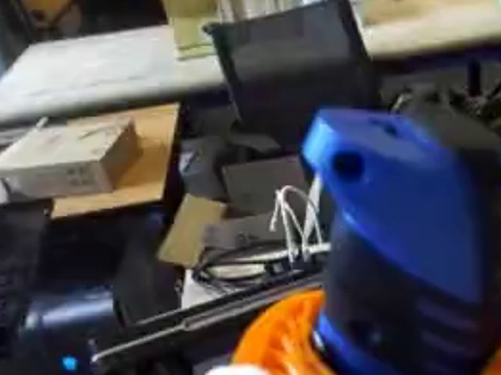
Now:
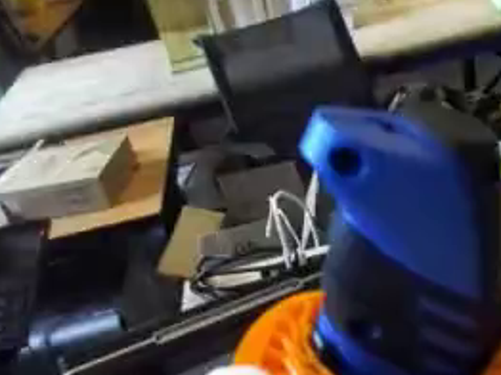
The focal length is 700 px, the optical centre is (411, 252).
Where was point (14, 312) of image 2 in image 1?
[13, 290]
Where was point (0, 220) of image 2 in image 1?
[2, 197]
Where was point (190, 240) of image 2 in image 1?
[192, 228]
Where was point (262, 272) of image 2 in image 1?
[265, 265]
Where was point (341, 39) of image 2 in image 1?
[350, 36]
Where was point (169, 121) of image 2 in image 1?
[173, 108]
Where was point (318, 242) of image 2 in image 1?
[321, 238]
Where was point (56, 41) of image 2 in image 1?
[62, 19]
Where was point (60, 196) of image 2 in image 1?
[61, 176]
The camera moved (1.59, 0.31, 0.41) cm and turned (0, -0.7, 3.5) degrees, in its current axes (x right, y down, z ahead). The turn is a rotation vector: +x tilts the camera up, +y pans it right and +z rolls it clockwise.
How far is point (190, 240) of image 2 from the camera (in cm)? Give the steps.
In image 1: (192, 228)
Lens distortion: small
Without the rotation = (192, 228) rotated by (0, 0.7, -3.5) degrees = (200, 241)
Parallax in x = 200 − 190 = 10 px
Pixels from centre = 200 − 411 = -211 px
Depth = (focal length × move right − pixels from centre × move ahead) / parallax = (700 × 1.59 − (-211) × 0.41) / 10 = (1113 − (-86.51)) / 10 = 1199.51 / 10 = 120.0 cm
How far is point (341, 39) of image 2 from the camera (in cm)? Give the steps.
In image 1: (350, 36)
Lens distortion: small
Without the rotation = (350, 36) rotated by (0, 0.7, -3.5) degrees = (346, 40)
Parallax in x = 346 − 341 = 5 px, too small to triangulate
Estimated depth ≈ 205.6 cm
